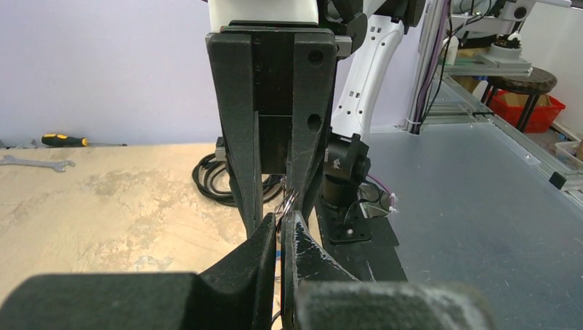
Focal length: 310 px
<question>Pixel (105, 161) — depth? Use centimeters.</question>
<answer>Approx. 70.0 centimeters</answer>
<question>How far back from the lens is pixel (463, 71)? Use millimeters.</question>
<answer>Approx. 1211 millimeters</answer>
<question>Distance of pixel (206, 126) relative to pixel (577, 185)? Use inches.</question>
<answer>Approx. 33.2 inches</answer>
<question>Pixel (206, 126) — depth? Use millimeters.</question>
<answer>Approx. 801 millimeters</answer>
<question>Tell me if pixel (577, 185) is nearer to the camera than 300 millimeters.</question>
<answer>No</answer>
